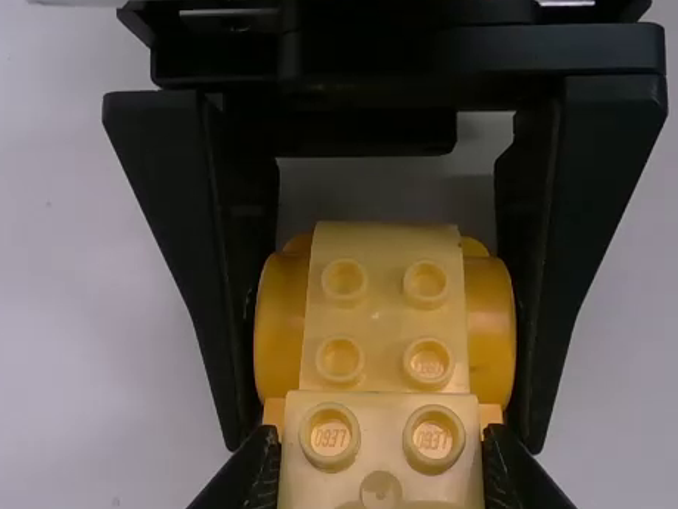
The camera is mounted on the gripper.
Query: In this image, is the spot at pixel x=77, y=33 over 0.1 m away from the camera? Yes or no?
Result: Yes.
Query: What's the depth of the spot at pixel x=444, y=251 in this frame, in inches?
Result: 4.7 in.
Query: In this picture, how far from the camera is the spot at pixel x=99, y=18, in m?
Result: 0.220 m.
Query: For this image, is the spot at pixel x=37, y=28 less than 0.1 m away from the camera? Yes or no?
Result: No.
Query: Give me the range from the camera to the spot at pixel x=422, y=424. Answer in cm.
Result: 9.1 cm.
